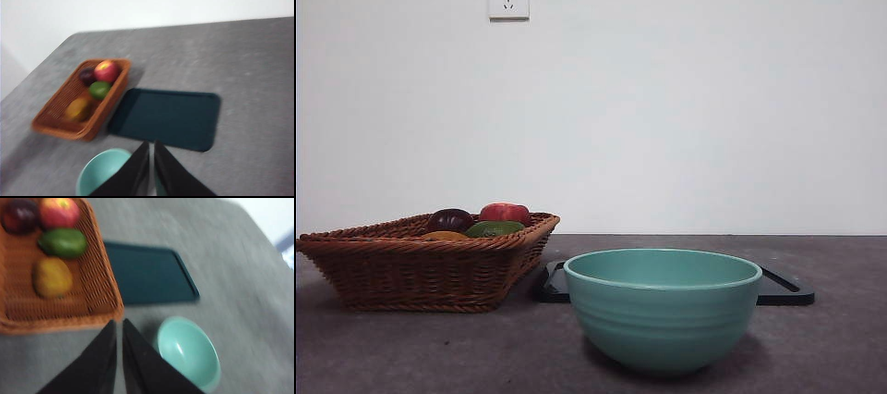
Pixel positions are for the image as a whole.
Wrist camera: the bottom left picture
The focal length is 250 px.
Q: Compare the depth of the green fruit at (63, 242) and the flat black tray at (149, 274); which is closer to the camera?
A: The green fruit.
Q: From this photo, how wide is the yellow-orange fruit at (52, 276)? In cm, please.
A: 5.9 cm.
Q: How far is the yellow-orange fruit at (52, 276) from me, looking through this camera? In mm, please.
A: 377 mm.
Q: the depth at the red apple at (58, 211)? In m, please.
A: 0.445 m.
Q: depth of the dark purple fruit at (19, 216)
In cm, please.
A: 41.3 cm.
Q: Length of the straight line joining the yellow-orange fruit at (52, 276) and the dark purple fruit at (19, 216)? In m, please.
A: 0.120 m.
